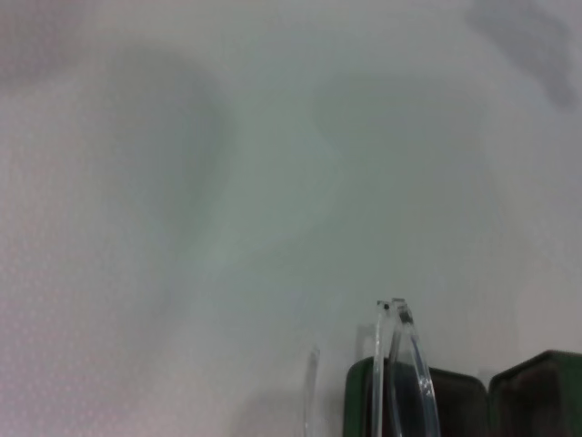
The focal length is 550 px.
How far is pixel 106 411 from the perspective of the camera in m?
0.19

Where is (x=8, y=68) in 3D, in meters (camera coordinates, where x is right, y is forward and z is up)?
(-0.118, 0.227, 0.062)

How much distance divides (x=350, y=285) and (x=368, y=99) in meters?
0.11

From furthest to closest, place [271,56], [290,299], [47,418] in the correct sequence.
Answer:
[271,56], [290,299], [47,418]

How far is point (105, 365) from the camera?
0.653 ft

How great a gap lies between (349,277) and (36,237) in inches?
5.16

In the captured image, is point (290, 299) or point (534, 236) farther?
point (534, 236)

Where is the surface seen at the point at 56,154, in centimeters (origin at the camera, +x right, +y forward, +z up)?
(-9.6, 22.1, 2.6)

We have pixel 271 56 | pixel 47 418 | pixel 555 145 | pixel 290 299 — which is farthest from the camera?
pixel 555 145

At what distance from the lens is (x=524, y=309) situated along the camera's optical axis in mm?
287

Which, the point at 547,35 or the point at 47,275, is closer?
the point at 47,275

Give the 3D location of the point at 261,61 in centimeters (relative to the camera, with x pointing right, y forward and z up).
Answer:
(-1.8, 28.1, 8.0)

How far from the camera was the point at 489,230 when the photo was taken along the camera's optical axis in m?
0.30

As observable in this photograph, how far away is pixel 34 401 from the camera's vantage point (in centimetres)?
18.7

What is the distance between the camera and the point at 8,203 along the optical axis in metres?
0.21

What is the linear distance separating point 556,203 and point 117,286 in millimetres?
253

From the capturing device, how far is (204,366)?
212 millimetres

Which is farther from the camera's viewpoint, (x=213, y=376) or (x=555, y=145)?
(x=555, y=145)

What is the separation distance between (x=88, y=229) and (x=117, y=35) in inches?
3.79

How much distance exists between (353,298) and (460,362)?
6.0 centimetres

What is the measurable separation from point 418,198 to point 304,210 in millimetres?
68

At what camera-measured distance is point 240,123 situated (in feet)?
0.86

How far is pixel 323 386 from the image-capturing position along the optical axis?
228 millimetres
